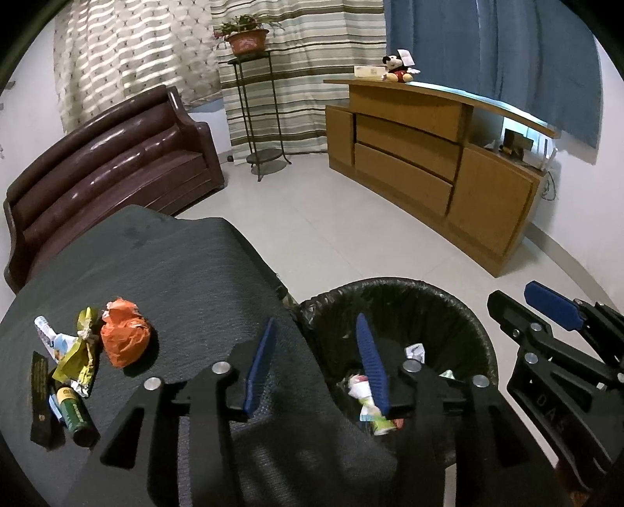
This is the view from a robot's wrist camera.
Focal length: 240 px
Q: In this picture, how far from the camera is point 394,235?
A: Roughly 106 centimeters
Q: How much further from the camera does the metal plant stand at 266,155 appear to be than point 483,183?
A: Roughly 93 centimeters
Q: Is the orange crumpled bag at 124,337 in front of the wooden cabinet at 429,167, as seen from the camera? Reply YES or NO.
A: YES
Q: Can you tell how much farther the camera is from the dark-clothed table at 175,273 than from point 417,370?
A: Roughly 12 centimeters
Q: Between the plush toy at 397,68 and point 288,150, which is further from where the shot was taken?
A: Point 288,150
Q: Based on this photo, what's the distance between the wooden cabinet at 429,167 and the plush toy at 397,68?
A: Roughly 57 centimeters
